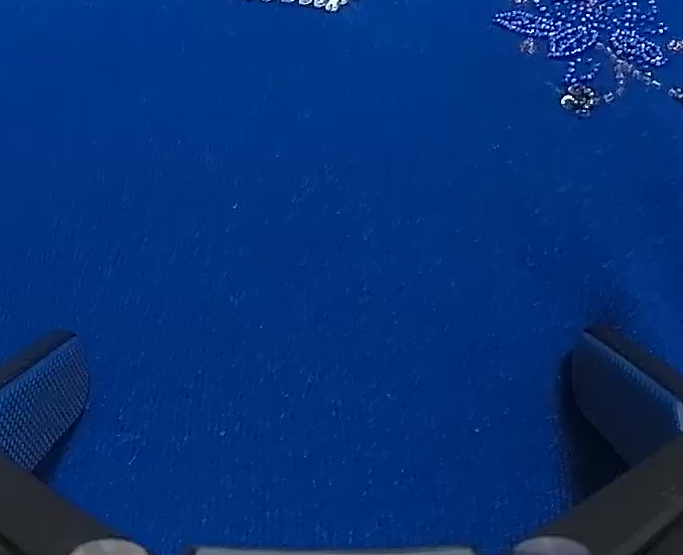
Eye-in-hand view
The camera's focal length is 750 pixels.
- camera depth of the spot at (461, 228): 0.18m
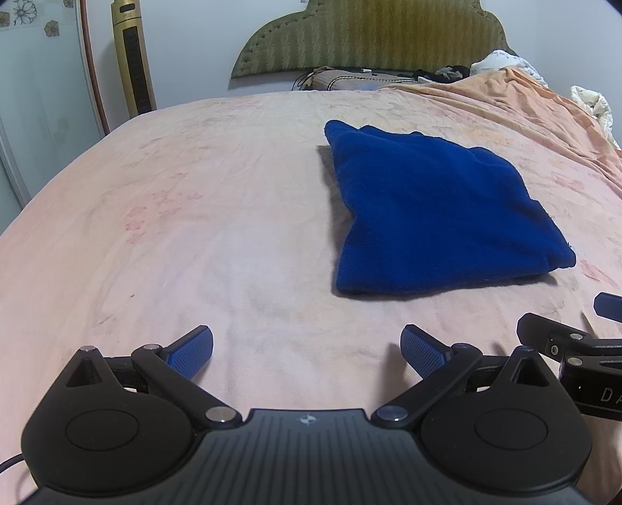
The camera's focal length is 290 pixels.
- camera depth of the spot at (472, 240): 0.19m
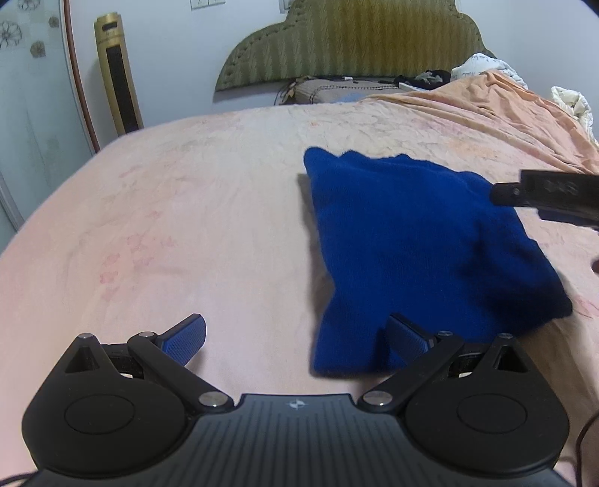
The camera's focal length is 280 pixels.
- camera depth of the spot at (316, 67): 1.25m
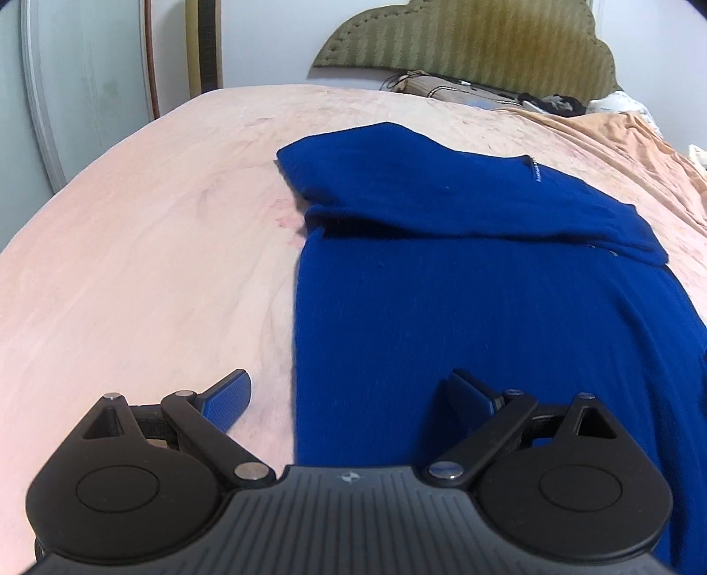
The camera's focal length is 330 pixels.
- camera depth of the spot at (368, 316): 0.18m
